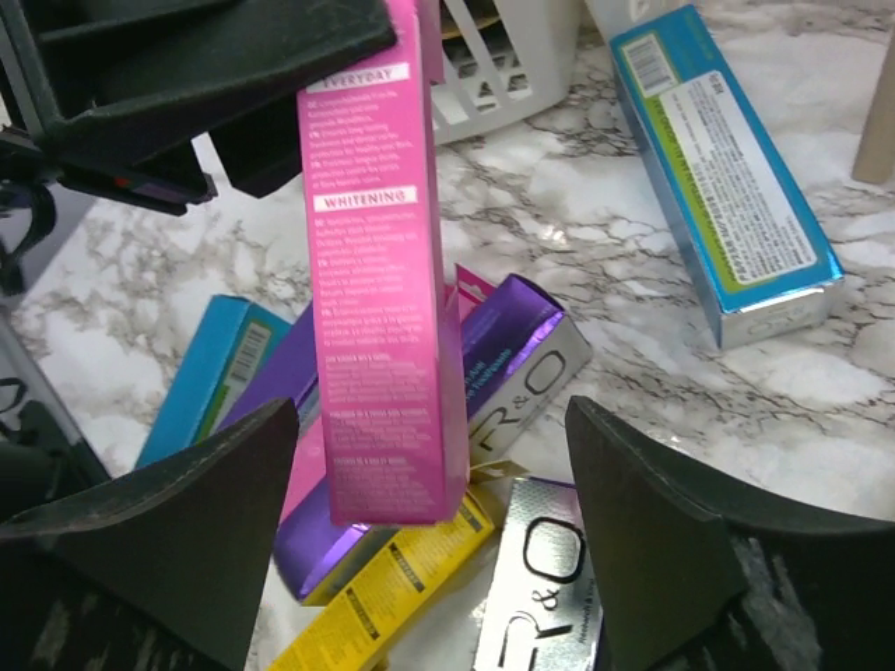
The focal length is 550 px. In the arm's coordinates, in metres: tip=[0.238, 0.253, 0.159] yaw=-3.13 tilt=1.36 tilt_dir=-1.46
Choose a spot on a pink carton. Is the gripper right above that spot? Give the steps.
Pink carton: pixel (386, 332)
Where the gripper would land: (428, 411)
Error right in the image ≈ 0.000 m
Error up in the image ≈ 0.014 m
Image right, in the arm's axes = (cos(yaw), sin(yaw)) = (cos(-3.13), sin(-3.13)) = (-1.000, -0.012)
Image up, in the arm's axes = (-sin(yaw), cos(yaw)) = (0.012, -1.000)
Move = error right × image right + error up × image up = 0.000 × (-1.000, -0.012) + 0.014 × (0.012, -1.000) = (0.000, -0.014) m
New position = tip + move = (0.238, 0.253) + (0.000, -0.014) = (0.238, 0.239) m
Length of the move = √(0.000² + (-0.014)²) = 0.014 m
Lined up (within 0.02 m)? 0.014 < 0.02, so yes
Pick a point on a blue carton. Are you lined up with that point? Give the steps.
Blue carton: pixel (762, 264)
Where the gripper would land: (428, 411)
Error right in the image ≈ 0.104 m
Error up in the image ≈ 0.080 m
Image right, in the arm's axes = (cos(yaw), sin(yaw)) = (cos(-3.13), sin(-3.13)) = (-1.000, -0.012)
Image up, in the arm's axes = (-sin(yaw), cos(yaw)) = (0.012, -1.000)
Move = error right × image right + error up × image up = 0.104 × (-1.000, -0.012) + 0.080 × (0.012, -1.000) = (-0.103, -0.081) m
New position = tip + move = (0.238, 0.253) + (-0.103, -0.081) = (0.135, 0.172) m
Length of the move = √((-0.103)² + (-0.081)²) = 0.131 m
Lined up (within 0.02 m)? 0.131 ≥ 0.02, so no
